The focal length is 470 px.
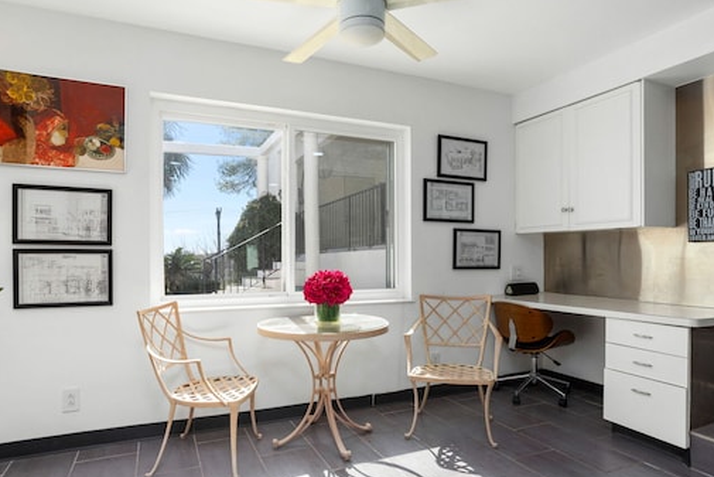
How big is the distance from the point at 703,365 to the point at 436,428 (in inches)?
62.3

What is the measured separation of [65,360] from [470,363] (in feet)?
9.52

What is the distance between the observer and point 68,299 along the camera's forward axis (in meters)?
2.71

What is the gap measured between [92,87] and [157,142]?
47 centimetres

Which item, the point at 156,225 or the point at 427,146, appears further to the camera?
the point at 427,146

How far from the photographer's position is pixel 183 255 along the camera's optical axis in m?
3.17

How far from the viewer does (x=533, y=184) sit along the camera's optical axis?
158 inches

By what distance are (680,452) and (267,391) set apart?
2.49 metres

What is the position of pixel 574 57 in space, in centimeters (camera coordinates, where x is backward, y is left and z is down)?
(-338, -156, -129)

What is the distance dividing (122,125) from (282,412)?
2129mm

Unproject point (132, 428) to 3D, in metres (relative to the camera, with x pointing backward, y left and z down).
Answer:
(-2.82, 1.37, 1.16)

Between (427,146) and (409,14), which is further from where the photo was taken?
(427,146)

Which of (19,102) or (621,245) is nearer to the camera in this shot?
(19,102)

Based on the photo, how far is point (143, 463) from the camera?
8.29ft

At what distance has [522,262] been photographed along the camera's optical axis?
4.22 meters

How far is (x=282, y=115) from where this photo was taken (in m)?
3.42

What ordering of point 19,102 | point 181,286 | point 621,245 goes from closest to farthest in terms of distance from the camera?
point 19,102 → point 181,286 → point 621,245

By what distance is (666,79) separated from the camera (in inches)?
125

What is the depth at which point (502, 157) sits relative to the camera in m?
4.16

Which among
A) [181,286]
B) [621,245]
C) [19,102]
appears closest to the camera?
[19,102]

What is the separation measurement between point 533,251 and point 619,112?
144 centimetres

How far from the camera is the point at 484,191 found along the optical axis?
13.3 feet

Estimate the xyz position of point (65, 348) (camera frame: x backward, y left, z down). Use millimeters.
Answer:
(-2697, 1691, 642)
